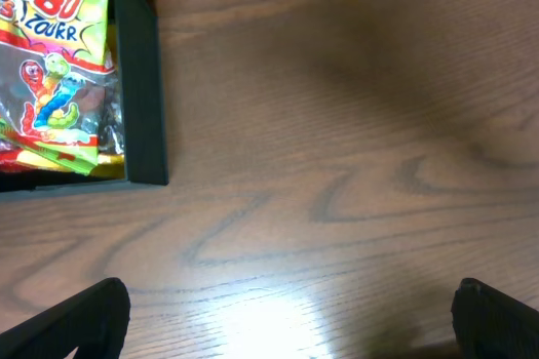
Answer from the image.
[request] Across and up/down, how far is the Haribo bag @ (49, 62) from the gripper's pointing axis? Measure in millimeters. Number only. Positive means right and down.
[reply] (-193, -50)
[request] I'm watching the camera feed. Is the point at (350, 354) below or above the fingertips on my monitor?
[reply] below
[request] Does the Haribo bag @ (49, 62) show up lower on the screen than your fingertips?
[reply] no
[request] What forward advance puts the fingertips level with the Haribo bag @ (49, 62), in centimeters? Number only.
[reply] 20.7
